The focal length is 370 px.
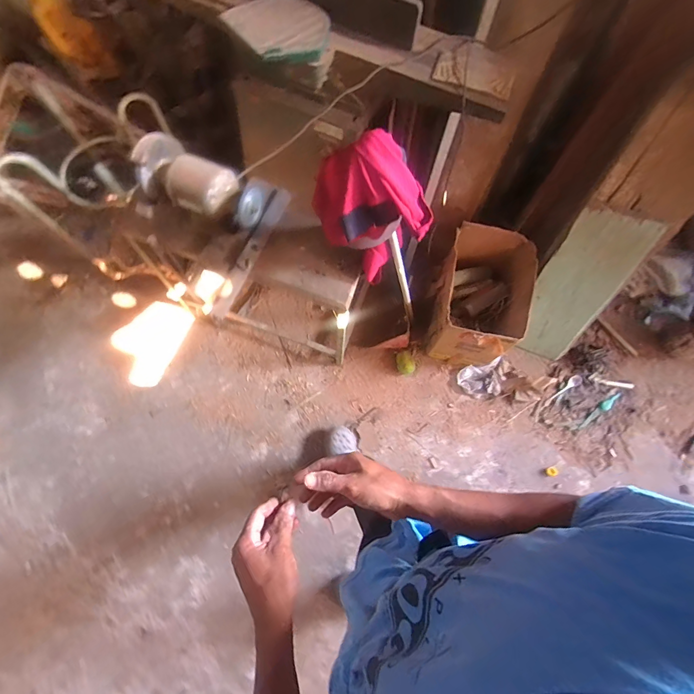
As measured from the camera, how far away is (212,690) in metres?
1.200

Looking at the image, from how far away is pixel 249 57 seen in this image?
1.082 meters

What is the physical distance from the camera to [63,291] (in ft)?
5.349

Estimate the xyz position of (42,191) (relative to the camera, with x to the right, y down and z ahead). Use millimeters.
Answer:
(-1294, -662, 1563)

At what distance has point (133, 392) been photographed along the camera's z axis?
59.26 inches

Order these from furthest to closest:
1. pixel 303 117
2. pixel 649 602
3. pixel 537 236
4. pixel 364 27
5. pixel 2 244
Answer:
pixel 2 244 → pixel 537 236 → pixel 303 117 → pixel 364 27 → pixel 649 602

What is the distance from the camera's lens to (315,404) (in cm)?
148.8

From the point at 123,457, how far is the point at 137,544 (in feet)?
1.046

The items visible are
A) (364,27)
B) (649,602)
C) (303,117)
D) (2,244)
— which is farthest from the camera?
(2,244)

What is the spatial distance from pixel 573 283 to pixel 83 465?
1.956 meters

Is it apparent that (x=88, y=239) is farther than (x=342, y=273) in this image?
Yes

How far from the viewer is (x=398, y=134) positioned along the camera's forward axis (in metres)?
1.445

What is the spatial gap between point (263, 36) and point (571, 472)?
173.5 cm

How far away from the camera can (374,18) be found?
90.2 cm

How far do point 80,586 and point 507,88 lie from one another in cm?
202.9

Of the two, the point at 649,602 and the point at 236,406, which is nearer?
the point at 649,602

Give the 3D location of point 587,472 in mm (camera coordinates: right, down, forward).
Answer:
(935, 487, 1430)

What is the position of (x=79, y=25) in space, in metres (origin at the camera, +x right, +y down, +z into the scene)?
(-1.097, -1.316, 1.506)

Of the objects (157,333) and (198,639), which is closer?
(198,639)

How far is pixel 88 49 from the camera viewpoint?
155.6 cm

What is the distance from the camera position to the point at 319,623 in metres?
1.252

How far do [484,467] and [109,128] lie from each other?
212.4 cm

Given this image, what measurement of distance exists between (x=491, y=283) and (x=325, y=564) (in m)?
1.255
